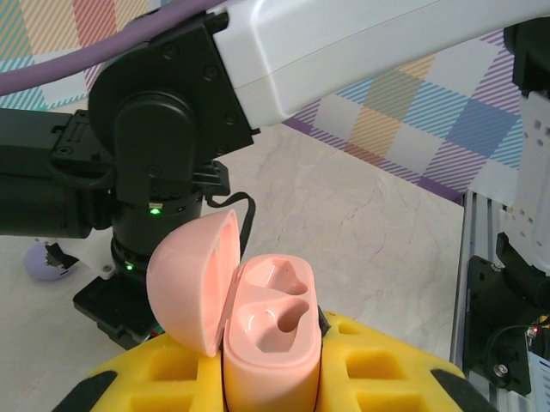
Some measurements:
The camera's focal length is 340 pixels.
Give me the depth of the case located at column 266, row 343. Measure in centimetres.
Maybe 7.1 centimetres.
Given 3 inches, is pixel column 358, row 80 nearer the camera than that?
no
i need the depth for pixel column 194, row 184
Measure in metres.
Around 0.201 metres.
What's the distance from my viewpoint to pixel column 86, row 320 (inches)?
It's about 12.9 inches away.
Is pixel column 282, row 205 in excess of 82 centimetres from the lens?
no
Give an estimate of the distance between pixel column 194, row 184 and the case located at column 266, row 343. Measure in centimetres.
Close to 14.4 centimetres.
